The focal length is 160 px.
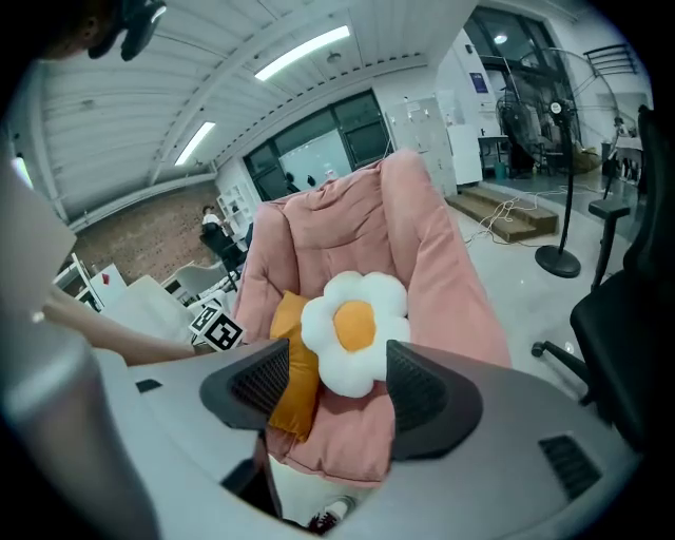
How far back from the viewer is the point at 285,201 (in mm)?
587

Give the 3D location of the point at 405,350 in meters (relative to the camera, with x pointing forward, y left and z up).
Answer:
(0.073, -0.035, -0.043)

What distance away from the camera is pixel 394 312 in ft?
1.163

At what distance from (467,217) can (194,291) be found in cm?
302.2

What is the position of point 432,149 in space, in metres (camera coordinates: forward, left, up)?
(2.036, -1.557, 1.910)

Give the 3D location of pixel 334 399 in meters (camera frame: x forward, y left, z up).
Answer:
(0.324, 0.007, -0.326)

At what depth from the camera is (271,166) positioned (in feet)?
11.336

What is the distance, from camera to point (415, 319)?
0.295m

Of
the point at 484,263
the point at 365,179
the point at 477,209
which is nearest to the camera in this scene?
the point at 365,179

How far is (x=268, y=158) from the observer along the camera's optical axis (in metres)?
3.368

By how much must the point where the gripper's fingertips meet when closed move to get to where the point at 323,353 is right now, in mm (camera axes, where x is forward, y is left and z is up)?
(239, 27, -153)

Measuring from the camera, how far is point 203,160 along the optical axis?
282.3 cm

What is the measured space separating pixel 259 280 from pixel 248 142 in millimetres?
4289

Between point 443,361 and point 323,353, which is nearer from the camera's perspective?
point 443,361

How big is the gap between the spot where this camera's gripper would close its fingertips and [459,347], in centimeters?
21.0

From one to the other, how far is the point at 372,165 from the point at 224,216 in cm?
484.2

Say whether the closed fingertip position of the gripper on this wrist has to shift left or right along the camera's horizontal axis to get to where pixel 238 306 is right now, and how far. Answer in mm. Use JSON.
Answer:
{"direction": "left", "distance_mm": 291}

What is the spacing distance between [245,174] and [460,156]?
4666mm

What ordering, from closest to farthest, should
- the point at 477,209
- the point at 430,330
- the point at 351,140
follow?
the point at 430,330 → the point at 477,209 → the point at 351,140

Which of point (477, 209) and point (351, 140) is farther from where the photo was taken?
point (351, 140)

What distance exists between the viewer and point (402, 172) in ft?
1.252

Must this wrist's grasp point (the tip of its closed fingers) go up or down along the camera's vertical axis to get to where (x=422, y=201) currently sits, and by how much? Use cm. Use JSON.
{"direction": "up", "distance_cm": 20.3}

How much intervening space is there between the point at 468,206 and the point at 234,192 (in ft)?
15.900

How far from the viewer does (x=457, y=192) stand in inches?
90.03

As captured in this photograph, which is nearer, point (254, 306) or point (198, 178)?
point (254, 306)

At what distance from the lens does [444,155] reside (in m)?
2.032

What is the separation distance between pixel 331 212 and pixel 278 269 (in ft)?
0.854
